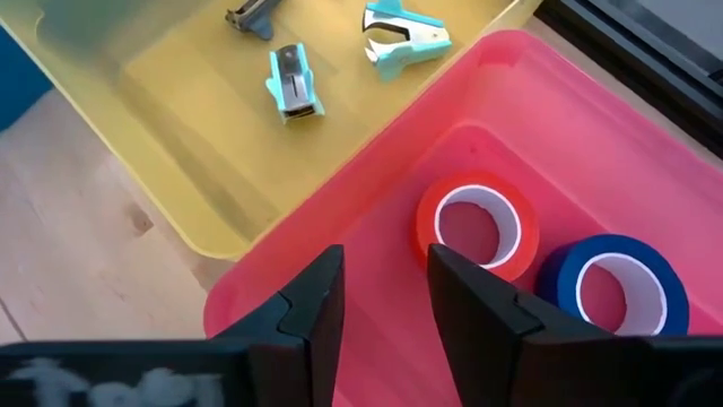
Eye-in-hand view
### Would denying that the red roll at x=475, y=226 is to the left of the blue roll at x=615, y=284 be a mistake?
yes

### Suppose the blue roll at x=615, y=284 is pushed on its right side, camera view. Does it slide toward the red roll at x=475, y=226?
yes

